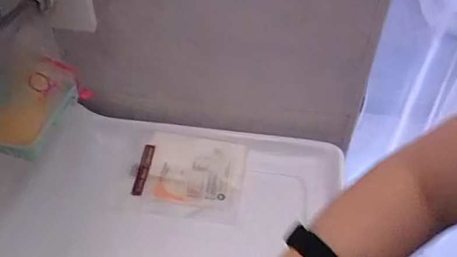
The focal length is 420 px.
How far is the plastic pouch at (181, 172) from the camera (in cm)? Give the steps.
Opposite edges: (130, 168), (241, 186)
Actual size ≈ 17.9 cm
Size in pixels = √((241 − 130)² + (186 − 168)²) = 112 px
Depth = focal length × actual size ÷ size in pixels = 420 × 17.9 ÷ 112 = 67.1 cm
